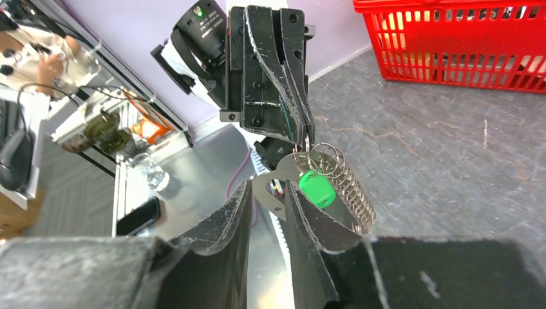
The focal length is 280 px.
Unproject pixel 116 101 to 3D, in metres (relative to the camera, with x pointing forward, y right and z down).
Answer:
(1.139, -0.643, -0.222)

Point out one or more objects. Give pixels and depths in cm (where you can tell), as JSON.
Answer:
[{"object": "coiled keyring", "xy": [353, 192]}, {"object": "flat silver key blade", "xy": [272, 199], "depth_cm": 21.5}, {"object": "green-headed key", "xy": [317, 188], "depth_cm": 18.6}]

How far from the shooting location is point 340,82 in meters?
0.751

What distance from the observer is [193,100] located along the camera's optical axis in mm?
805

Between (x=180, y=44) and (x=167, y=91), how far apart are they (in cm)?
50.7

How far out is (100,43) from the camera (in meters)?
0.606

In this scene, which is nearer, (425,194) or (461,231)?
(461,231)

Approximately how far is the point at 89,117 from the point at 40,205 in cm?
197.9

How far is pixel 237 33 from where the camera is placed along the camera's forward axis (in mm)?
224

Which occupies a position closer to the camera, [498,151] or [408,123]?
[498,151]

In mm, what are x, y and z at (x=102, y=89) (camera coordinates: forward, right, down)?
(667, -411, -160)

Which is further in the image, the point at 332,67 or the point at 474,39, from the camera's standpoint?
the point at 332,67

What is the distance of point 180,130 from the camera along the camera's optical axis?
846 mm

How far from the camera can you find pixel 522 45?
0.457 m

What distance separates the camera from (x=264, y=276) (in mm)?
563

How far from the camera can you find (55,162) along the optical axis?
9.201ft

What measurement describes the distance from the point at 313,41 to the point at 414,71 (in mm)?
292

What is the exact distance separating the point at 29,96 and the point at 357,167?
0.630 m
